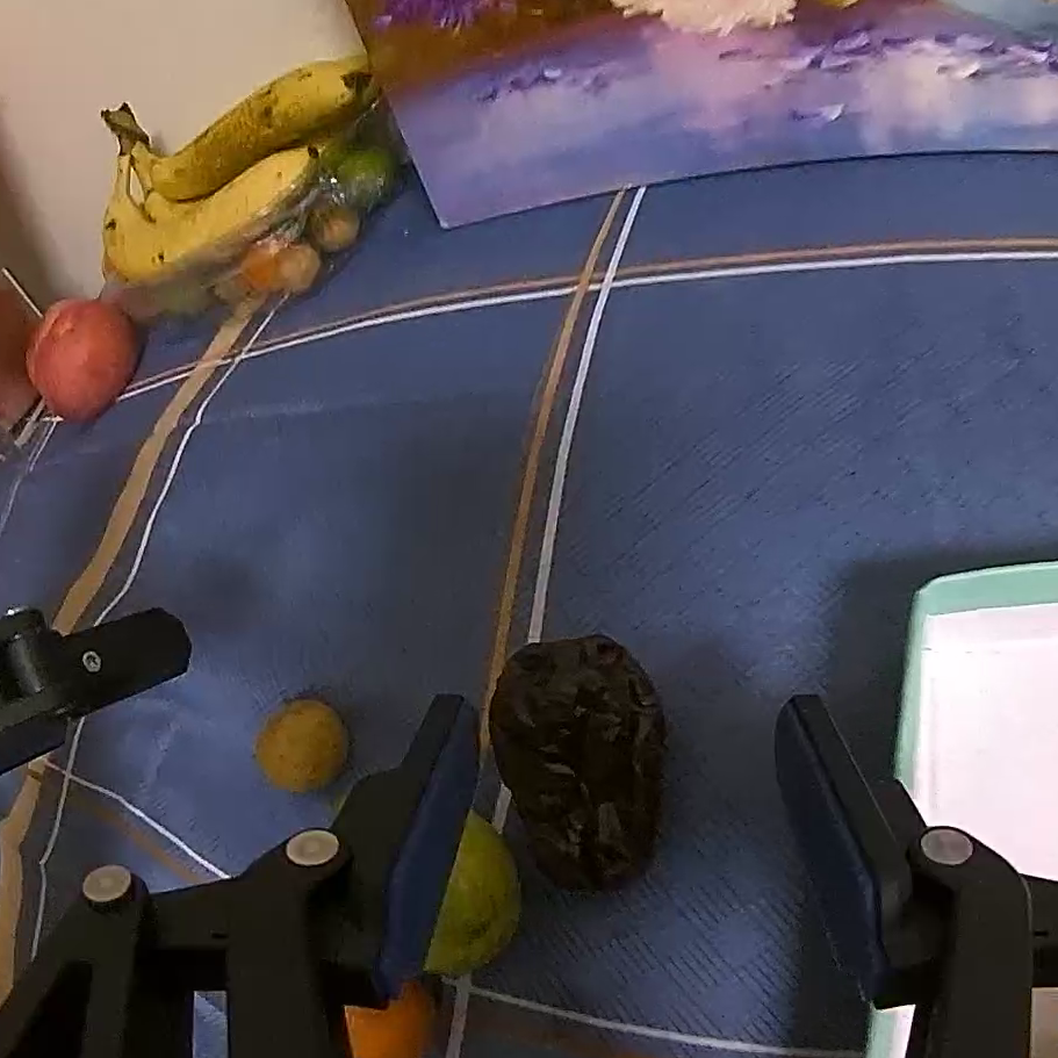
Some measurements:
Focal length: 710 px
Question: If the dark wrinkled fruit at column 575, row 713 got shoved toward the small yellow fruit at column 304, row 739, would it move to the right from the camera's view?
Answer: no

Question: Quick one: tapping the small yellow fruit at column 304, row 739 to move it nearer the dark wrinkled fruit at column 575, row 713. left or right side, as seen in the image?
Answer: left

